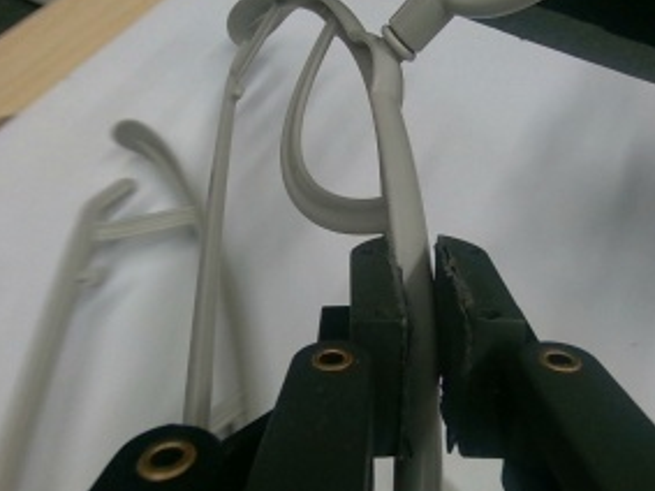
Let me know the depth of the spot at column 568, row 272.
about 26.6 centimeters

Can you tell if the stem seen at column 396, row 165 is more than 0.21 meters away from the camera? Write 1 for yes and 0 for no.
0

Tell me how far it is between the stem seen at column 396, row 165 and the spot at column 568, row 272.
about 20.2 centimeters

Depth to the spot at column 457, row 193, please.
about 29.6 centimeters

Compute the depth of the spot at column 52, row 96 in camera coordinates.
about 34.4 centimeters

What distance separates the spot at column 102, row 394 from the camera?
about 24.0 centimeters

